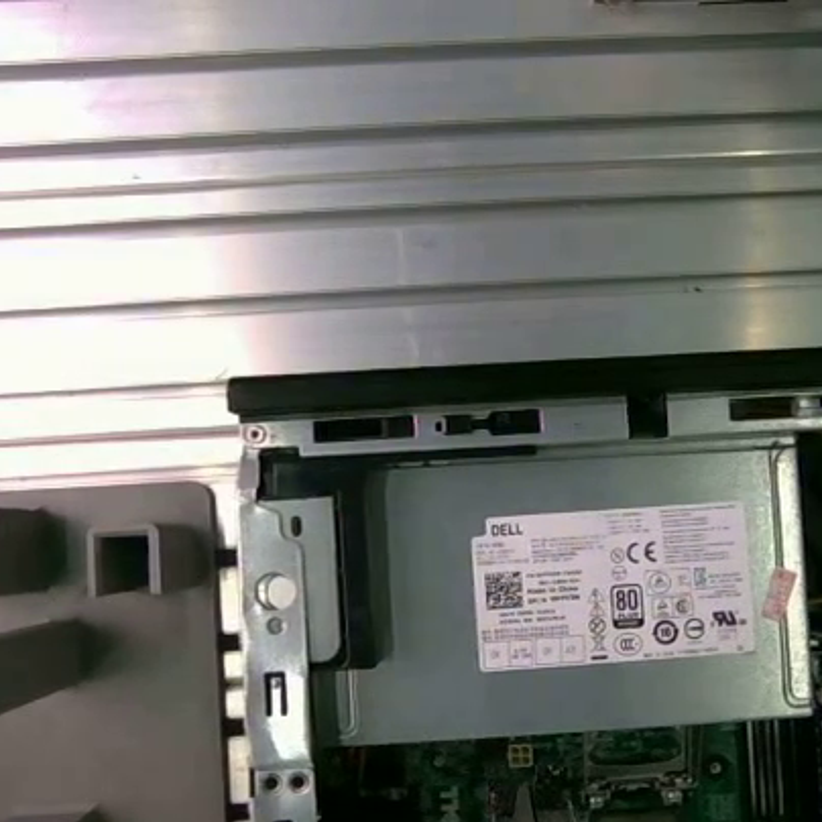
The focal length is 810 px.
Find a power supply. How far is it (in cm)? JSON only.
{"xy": [576, 609], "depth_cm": 22.5}
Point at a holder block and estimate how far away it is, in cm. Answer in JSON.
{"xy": [17, 692], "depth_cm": 32.0}
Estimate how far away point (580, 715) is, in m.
0.224
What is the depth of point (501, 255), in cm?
39.0
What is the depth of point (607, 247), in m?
0.391
